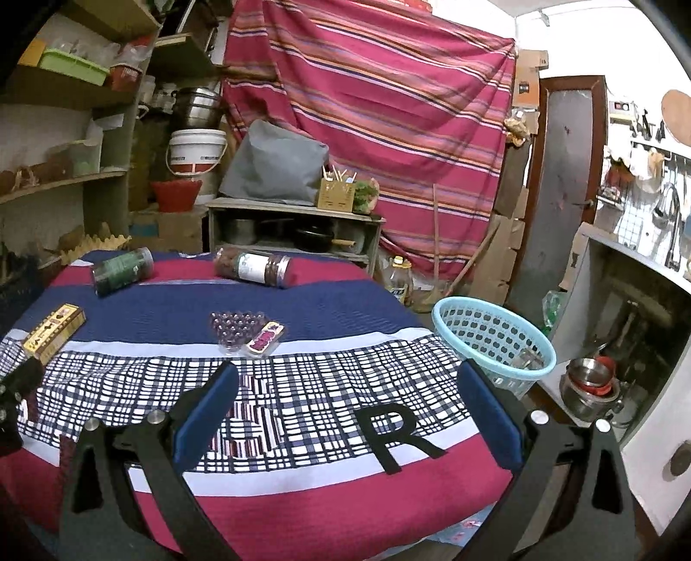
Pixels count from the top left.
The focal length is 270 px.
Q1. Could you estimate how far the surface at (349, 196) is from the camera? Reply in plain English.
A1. Maybe 1.12 m.

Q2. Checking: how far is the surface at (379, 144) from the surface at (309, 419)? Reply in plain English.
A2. 1.48 m

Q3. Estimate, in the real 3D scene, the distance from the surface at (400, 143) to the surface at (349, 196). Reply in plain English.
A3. 0.60 m or so.

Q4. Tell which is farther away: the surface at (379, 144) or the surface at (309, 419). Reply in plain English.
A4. The surface at (379, 144) is deeper.

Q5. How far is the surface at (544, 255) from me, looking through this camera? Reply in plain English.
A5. Close to 1.40 m.

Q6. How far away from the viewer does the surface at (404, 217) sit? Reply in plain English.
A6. Maybe 1.60 m.

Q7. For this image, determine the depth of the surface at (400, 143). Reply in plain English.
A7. Maybe 1.39 m.

